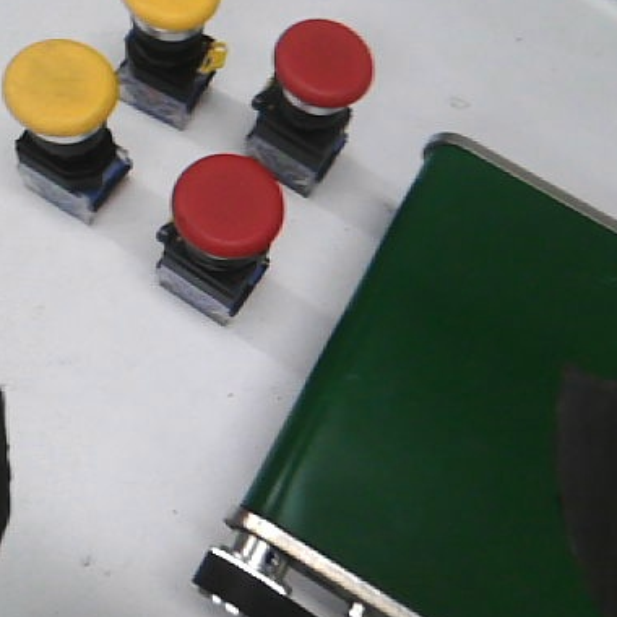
> Cutting away the image from the bottom up, is the red button cap at column 226, row 200 gone before the yellow button at column 57, row 85?
Yes
> If I flick the yellow button at column 57, row 85 sideways toward whichever left-or-right border of the image is closest, does it go right or left?
Left
> If a robot sorting these two by position mixed up its rule and ordered them left-to-right instead of right-to-left, which comes first, the yellow button at column 57, row 85 or the red button cap at column 226, row 200?
The yellow button
